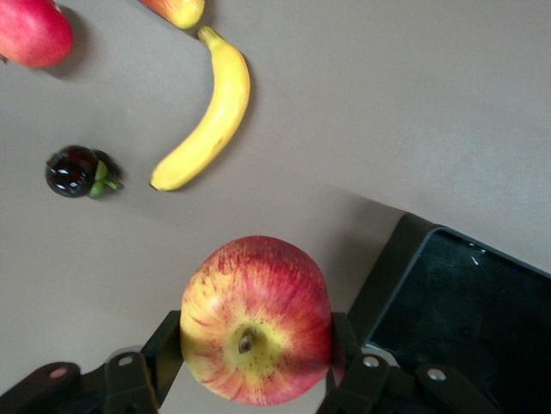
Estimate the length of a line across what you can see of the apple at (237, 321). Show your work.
Physical size: about 6.4 cm
Endpoints: (180, 323), (330, 318)
Size in pixels = sqrt((330 - 180)^2 + (323 - 318)^2) = 150 px
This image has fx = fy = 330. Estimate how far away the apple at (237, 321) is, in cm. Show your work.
Distance = focal length * physical size / size in pixels = 330 * 6.4 / 150 = 14.1 cm
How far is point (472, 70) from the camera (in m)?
0.365
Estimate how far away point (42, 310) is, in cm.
46.9
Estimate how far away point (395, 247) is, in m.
0.372
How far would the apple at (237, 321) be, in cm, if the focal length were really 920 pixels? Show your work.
Distance = focal length * physical size / size in pixels = 920 * 6.4 / 150 = 39.3 cm
